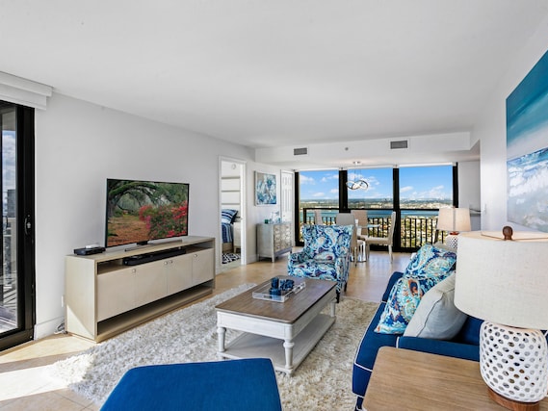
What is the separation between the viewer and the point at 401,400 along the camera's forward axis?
3.37ft

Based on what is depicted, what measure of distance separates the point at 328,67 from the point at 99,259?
8.77ft

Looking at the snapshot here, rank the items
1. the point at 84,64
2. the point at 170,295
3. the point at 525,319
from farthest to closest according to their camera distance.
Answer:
the point at 170,295
the point at 84,64
the point at 525,319

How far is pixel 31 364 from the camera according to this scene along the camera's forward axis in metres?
2.56

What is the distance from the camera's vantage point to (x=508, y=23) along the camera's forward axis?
1.93m

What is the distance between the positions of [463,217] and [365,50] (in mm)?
2187

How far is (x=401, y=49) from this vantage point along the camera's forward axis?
89.6 inches

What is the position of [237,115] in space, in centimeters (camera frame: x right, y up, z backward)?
(-46, 114, -406)

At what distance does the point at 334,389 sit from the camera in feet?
6.98

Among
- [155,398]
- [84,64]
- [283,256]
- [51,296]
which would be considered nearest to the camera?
[155,398]

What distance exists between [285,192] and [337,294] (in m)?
4.50

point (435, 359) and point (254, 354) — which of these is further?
point (254, 354)

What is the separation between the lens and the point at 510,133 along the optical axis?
91.5 inches

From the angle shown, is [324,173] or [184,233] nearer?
[184,233]

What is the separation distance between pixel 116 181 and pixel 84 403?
2.04 metres

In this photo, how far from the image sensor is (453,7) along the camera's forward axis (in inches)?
69.2

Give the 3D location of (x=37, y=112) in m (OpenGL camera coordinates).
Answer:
(-2.23, 0.88, -3.02)

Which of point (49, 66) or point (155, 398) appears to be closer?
point (155, 398)

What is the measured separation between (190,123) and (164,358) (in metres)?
3.07

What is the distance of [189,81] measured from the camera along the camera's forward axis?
9.45 feet

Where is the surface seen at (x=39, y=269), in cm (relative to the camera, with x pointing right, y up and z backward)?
(-222, -60, -305)

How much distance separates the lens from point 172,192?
4026mm

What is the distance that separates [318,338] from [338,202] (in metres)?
5.76
